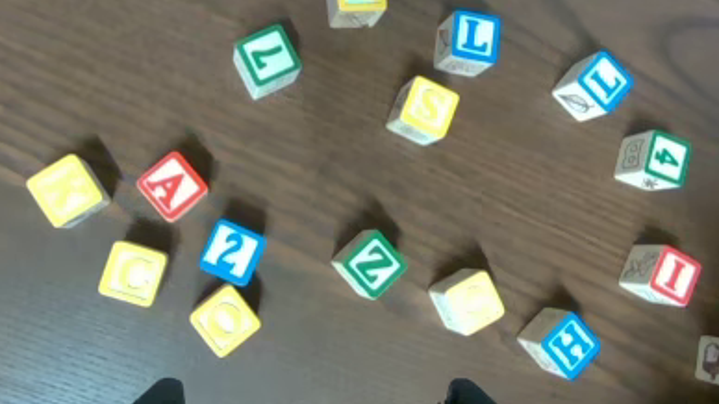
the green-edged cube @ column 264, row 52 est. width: 3.5 centimeters
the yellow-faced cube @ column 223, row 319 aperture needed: 3.0 centimeters
